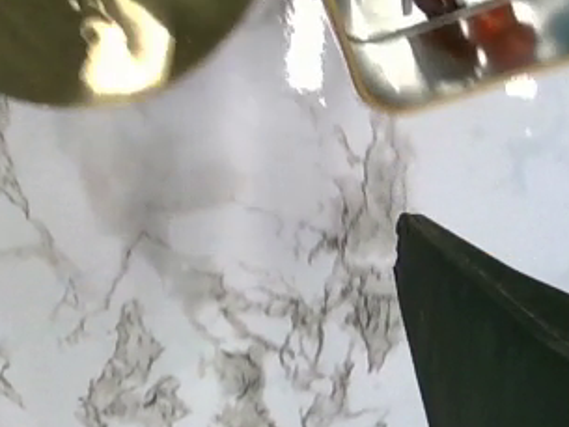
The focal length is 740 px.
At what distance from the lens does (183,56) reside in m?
0.142

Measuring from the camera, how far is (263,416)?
0.313 meters

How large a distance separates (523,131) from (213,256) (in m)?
0.112

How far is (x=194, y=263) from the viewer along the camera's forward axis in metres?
0.263

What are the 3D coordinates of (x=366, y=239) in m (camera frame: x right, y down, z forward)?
(0.028, 0.009, 0.264)

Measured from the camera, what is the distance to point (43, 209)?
244mm

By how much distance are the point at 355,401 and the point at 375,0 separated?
171 millimetres

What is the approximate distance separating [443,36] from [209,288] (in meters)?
0.123

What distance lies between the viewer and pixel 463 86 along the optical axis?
178mm

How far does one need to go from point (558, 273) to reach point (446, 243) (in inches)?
6.70

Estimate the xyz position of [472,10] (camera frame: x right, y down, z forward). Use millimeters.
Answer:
(53, -58, 209)

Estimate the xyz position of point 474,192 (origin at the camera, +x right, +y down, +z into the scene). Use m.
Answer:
(0.064, -0.008, 0.256)

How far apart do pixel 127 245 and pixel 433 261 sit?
0.150 m

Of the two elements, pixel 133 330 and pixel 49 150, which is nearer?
pixel 49 150

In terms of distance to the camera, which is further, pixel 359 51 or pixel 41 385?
pixel 41 385

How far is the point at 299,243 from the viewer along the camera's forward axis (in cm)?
26.2

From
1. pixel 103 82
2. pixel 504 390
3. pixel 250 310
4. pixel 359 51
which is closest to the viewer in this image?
pixel 504 390

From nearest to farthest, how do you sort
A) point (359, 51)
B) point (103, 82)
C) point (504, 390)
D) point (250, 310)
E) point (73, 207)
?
point (504, 390)
point (103, 82)
point (359, 51)
point (73, 207)
point (250, 310)

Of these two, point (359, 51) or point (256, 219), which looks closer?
point (359, 51)

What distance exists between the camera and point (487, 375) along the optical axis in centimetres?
10.6

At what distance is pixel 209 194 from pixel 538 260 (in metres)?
0.122

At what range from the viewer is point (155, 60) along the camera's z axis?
14.2cm

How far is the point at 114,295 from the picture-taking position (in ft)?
0.882
